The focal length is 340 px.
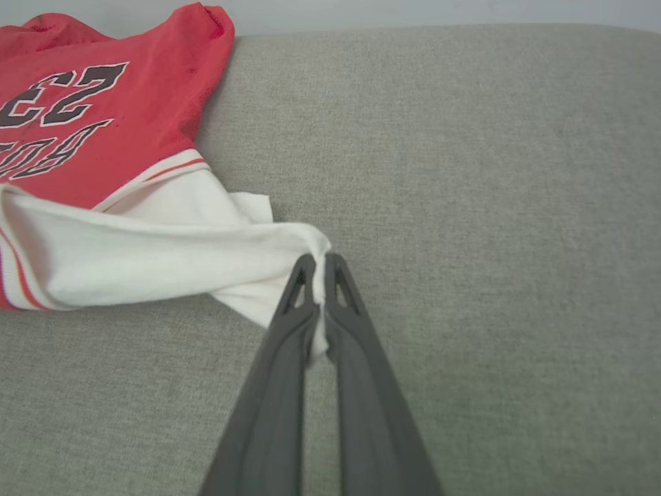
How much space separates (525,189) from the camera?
0.585ft

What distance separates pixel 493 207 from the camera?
6.84 inches

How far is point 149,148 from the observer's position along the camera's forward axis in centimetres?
20.2

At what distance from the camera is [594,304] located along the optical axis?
148 mm

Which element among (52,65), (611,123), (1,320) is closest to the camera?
(1,320)

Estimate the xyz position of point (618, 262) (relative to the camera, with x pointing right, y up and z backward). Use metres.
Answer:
(0.135, -0.007, -0.157)

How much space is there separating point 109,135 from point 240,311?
0.164m

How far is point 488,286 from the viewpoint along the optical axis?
15.4cm

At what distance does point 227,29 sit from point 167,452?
1.033ft

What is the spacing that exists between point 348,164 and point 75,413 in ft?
0.588

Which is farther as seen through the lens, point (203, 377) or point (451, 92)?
point (451, 92)

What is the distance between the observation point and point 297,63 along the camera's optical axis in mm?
251

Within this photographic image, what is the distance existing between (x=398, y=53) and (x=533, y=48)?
0.099 m

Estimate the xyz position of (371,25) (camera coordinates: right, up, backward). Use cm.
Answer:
(5.1, 27.6, -41.0)

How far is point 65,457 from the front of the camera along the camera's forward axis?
0.131m

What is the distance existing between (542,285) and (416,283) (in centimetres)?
5.6

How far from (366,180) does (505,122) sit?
96mm

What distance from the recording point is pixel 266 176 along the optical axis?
0.192 m

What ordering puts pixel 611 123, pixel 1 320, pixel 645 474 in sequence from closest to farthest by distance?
pixel 645 474 → pixel 1 320 → pixel 611 123

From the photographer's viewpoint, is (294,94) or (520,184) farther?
(294,94)

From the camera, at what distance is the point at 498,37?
0.256m

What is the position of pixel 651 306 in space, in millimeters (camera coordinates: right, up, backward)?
(142, -26, -147)

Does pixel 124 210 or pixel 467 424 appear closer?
pixel 467 424
